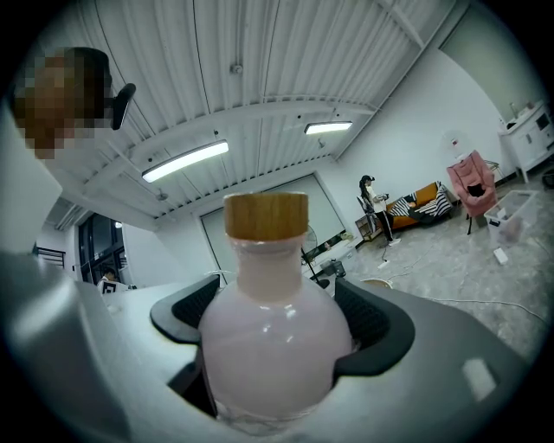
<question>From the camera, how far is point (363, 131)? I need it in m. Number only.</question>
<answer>2.90</answer>
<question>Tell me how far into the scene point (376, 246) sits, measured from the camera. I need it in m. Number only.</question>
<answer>2.72</answer>
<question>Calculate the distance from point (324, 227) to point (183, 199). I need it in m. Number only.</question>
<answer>3.77</answer>
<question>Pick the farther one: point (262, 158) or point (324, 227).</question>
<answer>point (324, 227)</answer>
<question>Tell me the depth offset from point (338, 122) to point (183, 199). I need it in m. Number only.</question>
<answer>0.64</answer>
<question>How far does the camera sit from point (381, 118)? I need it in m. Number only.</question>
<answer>2.25</answer>
